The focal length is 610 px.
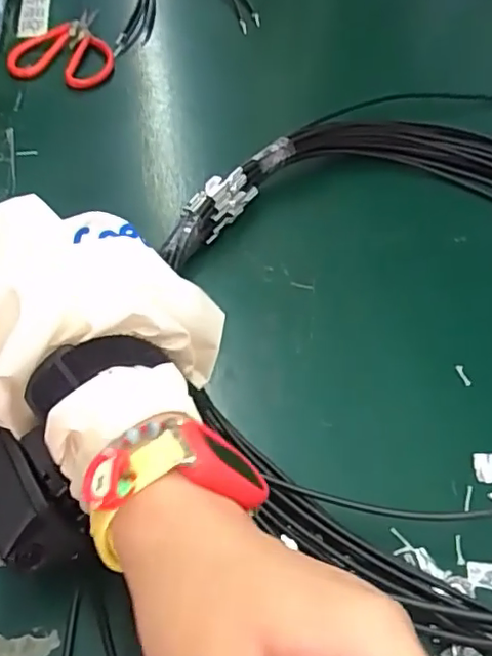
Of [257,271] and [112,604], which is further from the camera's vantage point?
[257,271]

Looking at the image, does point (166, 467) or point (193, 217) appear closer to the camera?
point (166, 467)

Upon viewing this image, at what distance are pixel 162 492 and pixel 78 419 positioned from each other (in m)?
0.044

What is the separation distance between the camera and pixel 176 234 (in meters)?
0.390

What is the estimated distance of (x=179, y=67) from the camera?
130.7 cm

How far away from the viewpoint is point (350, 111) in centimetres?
49.4

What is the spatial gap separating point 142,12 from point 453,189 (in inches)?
15.57

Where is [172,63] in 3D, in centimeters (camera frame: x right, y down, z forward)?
(-15.7, -56.0, 129.6)

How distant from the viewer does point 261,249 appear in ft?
1.389

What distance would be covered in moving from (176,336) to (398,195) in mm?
251

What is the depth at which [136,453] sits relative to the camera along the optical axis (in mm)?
200

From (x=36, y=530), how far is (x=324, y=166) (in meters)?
0.346

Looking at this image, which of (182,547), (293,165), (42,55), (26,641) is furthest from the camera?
(42,55)

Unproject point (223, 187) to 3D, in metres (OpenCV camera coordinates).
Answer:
(-0.015, -0.094, 0.410)

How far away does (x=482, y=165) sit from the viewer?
0.484 metres

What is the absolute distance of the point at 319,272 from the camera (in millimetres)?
409

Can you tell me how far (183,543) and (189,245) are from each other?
25.3cm

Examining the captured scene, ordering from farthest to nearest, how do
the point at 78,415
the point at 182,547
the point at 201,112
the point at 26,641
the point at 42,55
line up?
the point at 201,112 → the point at 42,55 → the point at 26,641 → the point at 78,415 → the point at 182,547

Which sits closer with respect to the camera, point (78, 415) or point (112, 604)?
point (78, 415)

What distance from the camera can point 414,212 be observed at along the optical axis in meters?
0.440

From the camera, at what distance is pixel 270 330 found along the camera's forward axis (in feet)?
1.253

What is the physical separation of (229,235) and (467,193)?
0.603 ft

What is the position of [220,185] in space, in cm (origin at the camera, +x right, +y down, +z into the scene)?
(-1.7, -9.5, 40.8)
